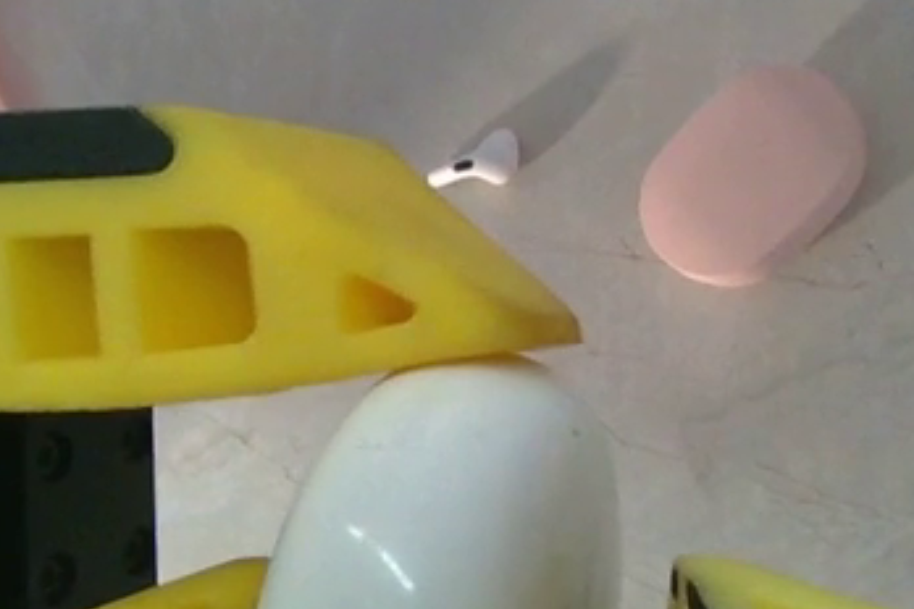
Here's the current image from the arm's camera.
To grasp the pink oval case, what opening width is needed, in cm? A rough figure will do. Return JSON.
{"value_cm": 6}

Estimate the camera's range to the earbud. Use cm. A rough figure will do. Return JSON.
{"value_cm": 31}

